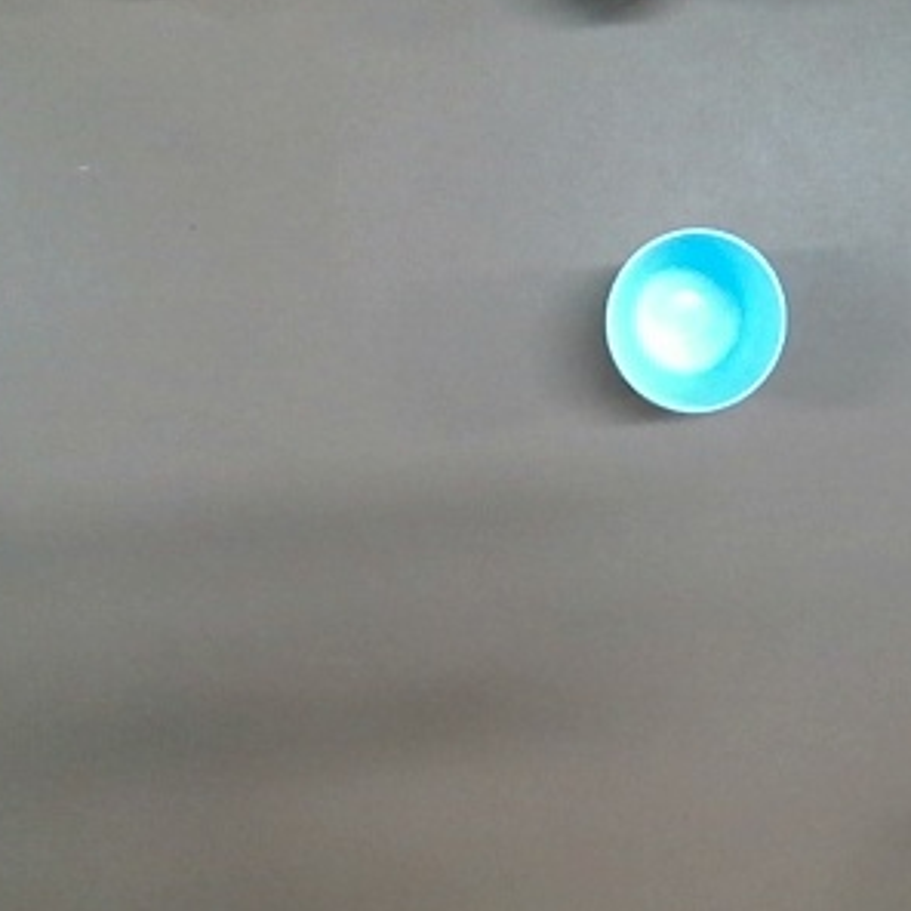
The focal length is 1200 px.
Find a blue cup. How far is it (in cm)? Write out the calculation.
Pixel: (694, 303)
Endpoints: (697, 229), (697, 413)
Size in pixels = 413 - 229 = 184 px
Real size ~ 8.3 cm
Distance = focal length * real size / size in pixels = 1200 * 8.3 / 184 = 54.1 cm
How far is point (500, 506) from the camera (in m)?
0.61
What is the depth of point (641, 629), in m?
0.62
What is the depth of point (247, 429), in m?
0.60
